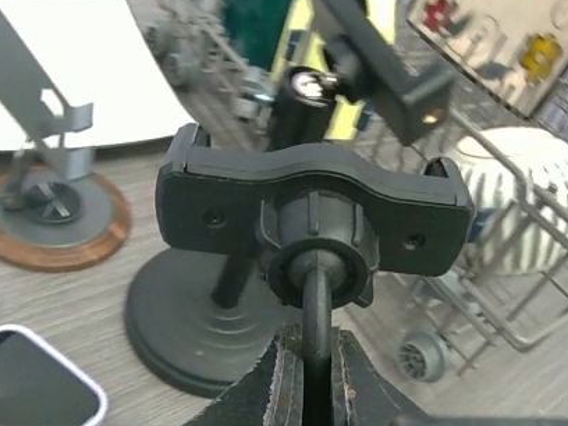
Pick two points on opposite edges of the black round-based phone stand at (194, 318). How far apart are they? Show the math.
Actual size ~ 7.6 cm
Edges: (142, 361), (250, 274)
Size in pixels = sqrt((250 - 142)**2 + (361 - 274)**2) = 139 px
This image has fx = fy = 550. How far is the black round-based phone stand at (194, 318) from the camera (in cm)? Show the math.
Distance = focal length * actual size / size in pixels = 550 * 7.6 / 139 = 30.1 cm
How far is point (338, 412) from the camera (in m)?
0.09
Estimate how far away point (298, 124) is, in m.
0.22
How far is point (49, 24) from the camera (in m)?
0.46
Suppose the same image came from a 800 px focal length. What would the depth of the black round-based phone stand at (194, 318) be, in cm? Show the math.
Distance = focal length * actual size / size in pixels = 800 * 7.6 / 139 = 43.7 cm
